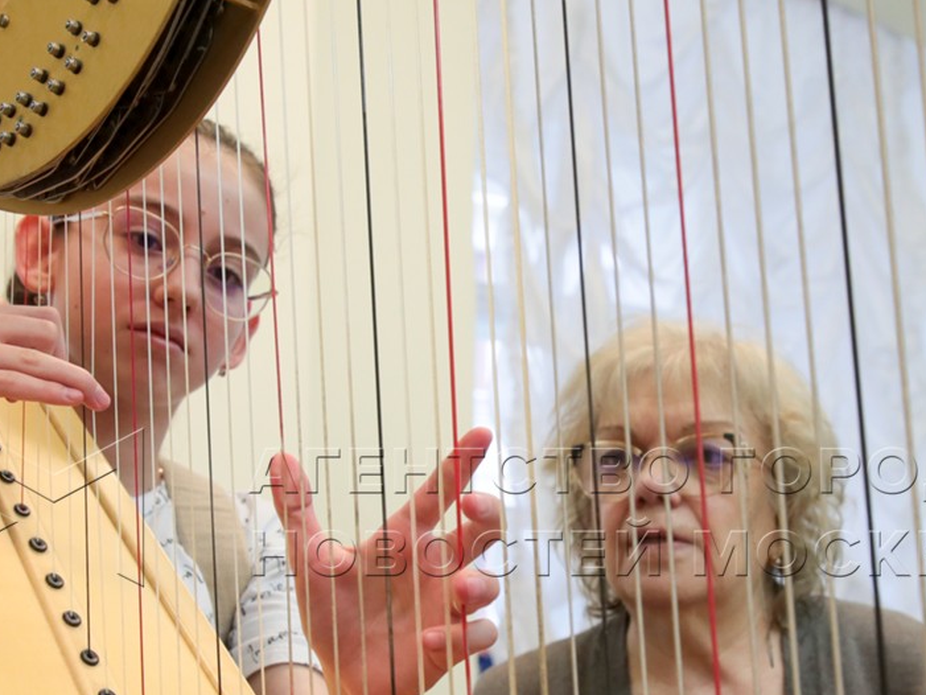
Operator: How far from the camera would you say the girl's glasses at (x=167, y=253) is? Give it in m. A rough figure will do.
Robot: That's 1.09 m.
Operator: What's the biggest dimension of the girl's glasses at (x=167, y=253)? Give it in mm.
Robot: Estimated 146 mm.
